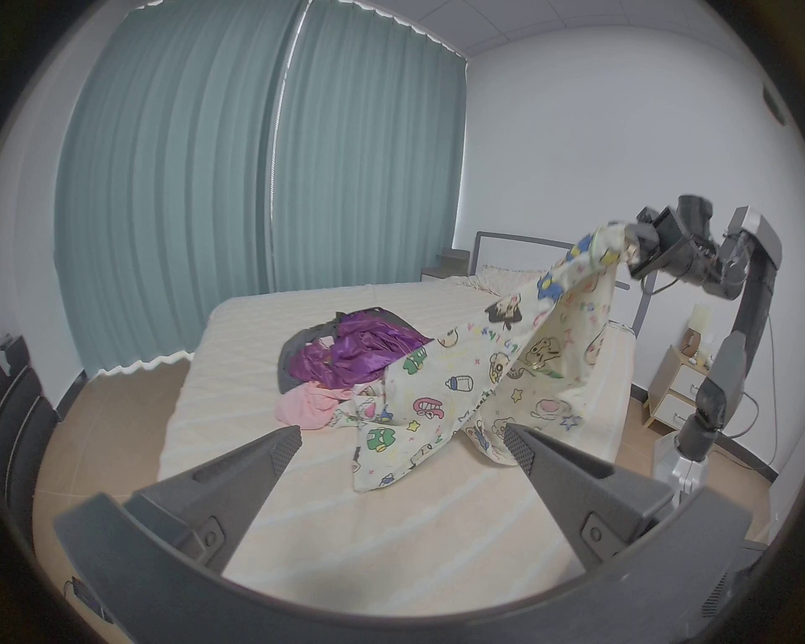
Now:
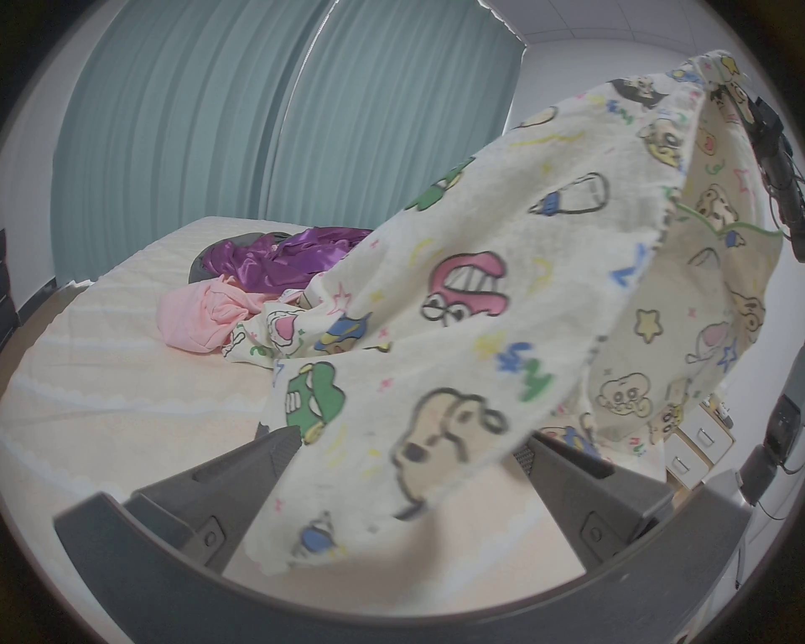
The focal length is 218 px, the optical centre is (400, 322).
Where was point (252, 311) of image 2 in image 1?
[340, 400]
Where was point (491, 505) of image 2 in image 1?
[469, 466]
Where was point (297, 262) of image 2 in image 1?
[354, 367]
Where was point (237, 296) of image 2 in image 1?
[327, 393]
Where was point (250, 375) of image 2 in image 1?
[350, 432]
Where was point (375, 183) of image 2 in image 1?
[362, 233]
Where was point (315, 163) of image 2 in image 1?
[307, 228]
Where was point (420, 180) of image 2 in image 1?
[400, 220]
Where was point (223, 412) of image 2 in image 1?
[348, 452]
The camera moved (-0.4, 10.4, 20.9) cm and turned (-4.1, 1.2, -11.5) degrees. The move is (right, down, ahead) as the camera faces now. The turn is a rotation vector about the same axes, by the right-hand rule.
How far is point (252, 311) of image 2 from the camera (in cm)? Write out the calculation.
Same point in image 1: (340, 400)
Lens distortion: too large to triangulate
Depth ≈ 18.5 cm
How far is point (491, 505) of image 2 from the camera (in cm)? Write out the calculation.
Same point in image 1: (469, 466)
Lens distortion: too large to triangulate
Depth ≈ 11.5 cm
